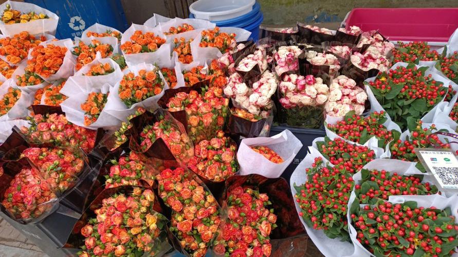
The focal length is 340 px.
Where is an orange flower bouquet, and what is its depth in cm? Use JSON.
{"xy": [89, 108], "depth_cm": 137.3}
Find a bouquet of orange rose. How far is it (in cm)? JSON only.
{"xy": [58, 132], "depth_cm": 136.7}
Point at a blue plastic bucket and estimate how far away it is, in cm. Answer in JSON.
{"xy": [255, 28], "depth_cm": 204.1}
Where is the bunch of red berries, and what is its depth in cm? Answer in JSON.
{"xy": [326, 198], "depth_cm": 102.0}
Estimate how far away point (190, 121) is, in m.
1.25
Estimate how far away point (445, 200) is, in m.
0.91
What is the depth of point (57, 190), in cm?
121.5
